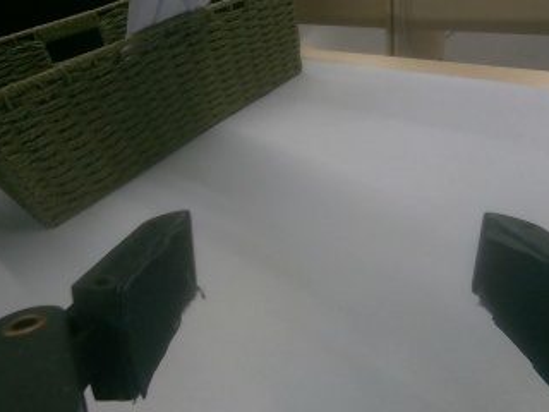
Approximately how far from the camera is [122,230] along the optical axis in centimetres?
32.5

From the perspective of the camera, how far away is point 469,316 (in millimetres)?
200

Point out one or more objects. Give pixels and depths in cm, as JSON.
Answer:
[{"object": "basket", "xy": [107, 110], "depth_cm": 35.3}]

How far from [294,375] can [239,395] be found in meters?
0.030

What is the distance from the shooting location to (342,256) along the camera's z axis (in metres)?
0.252

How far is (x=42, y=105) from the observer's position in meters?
0.315

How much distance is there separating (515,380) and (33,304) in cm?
30.8

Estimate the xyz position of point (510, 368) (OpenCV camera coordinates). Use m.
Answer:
(0.117, 0.080, 0.176)

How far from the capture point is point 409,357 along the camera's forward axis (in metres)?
0.190

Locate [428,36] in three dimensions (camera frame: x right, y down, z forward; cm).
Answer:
(73.2, -80.4, 172.0)

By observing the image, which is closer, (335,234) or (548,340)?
(548,340)

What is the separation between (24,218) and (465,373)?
1.291ft

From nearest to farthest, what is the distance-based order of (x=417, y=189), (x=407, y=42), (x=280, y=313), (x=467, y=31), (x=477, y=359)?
(x=477, y=359), (x=280, y=313), (x=417, y=189), (x=467, y=31), (x=407, y=42)

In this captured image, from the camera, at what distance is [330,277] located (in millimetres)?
241

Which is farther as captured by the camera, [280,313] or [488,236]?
[280,313]

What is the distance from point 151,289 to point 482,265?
7.5 cm

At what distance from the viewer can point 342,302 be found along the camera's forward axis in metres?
0.224

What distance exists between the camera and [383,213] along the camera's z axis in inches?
10.88
